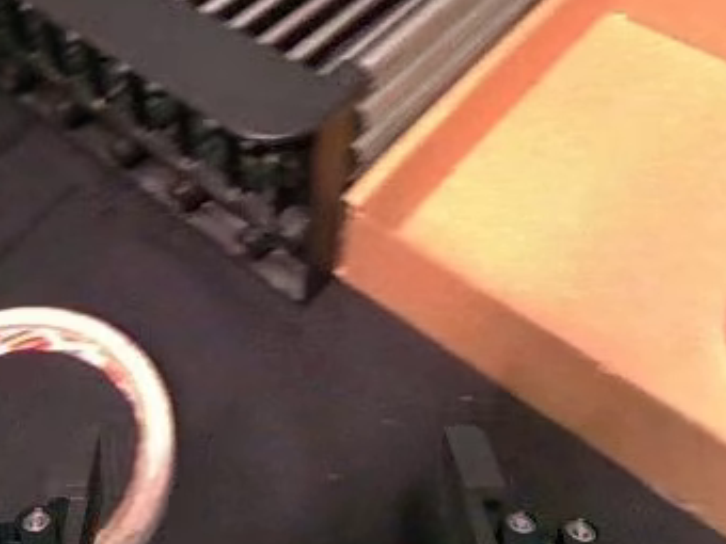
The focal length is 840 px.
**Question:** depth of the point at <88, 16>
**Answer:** The depth is 229mm.

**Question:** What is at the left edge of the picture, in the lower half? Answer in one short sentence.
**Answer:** It is a pale, shiny ring-shaped object, partly cut off by the edge.

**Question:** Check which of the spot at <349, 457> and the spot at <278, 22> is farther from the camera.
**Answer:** The spot at <278, 22>, I'd say.

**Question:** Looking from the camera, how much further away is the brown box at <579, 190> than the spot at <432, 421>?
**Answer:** About 59mm further away.

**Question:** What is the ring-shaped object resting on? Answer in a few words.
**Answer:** A dark, flat surface.

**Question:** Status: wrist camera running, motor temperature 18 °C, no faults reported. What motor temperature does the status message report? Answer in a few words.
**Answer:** 18 °C

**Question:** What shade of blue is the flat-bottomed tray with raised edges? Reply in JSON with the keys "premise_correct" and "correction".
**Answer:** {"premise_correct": false, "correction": "The tray is orange, not blue."}

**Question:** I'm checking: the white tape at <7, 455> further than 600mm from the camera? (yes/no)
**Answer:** no

